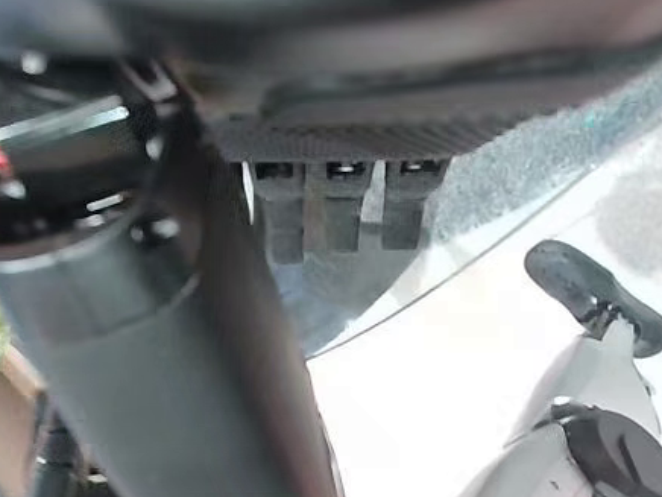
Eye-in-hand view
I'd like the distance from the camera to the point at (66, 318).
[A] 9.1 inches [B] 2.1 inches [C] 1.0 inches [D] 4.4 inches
[B] 2.1 inches
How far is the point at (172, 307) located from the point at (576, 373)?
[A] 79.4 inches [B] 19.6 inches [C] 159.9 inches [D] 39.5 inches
[B] 19.6 inches
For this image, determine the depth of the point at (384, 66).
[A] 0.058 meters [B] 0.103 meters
[A] 0.058 meters
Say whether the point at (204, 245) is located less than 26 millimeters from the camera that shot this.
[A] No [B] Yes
[A] No
